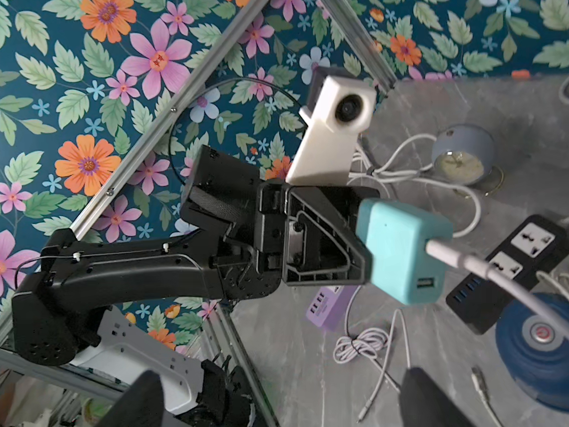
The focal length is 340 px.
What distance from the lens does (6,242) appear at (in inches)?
26.53

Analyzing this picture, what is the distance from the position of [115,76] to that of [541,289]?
781mm

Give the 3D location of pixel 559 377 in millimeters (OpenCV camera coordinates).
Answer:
(219, 121, 284)

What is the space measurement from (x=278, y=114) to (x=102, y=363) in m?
0.610

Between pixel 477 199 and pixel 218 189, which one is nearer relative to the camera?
pixel 218 189

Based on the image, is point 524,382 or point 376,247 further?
point 524,382

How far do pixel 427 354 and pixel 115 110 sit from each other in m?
0.698

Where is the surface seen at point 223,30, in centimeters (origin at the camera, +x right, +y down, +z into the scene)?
(-13.3, -37.8, 71.6)

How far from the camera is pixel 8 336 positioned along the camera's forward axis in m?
0.716

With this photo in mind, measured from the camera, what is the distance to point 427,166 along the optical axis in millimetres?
646

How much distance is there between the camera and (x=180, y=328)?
89.7cm

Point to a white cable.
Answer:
(506,284)

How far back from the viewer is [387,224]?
16.6 centimetres

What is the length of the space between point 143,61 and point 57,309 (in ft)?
1.668

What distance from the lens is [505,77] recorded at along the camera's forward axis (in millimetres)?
642

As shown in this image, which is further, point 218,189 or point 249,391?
point 249,391

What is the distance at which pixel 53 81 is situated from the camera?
0.624m

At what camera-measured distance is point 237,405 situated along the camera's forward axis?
1.999ft
